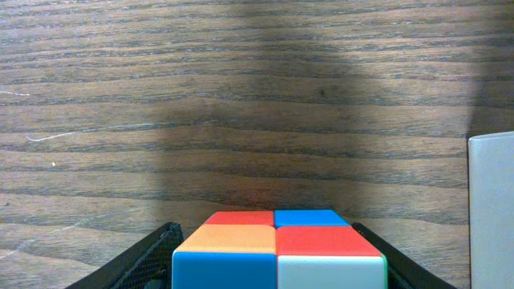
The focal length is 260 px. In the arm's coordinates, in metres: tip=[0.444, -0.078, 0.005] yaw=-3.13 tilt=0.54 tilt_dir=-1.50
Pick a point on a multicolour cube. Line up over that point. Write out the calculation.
Multicolour cube: pixel (277, 244)
Going straight down, the gripper lands at: (256, 237)
Offset right in the image ≈ 0.006 m
Offset up in the image ≈ 0.005 m (measured in the arm's xy plane; from this camera angle, the point appears below the landing spot)
Image right, in the arm's axes = (cos(yaw), sin(yaw)) = (cos(-3.13), sin(-3.13)) = (-1.000, -0.012)
Image up, in the arm's axes = (-sin(yaw), cos(yaw)) = (0.012, -1.000)
Move = offset right * image right + offset up * image up = 0.006 * (-1.000, -0.012) + 0.005 * (0.012, -1.000) = (-0.006, -0.005) m
Target = tip + move = (0.444, -0.078) + (-0.006, -0.005) = (0.438, -0.083) m
Distance to move = sqrt((-0.006)^2 + (-0.005)^2) = 0.008 m
Lined up already (within 0.02 m)? 0.008 < 0.02, so yes
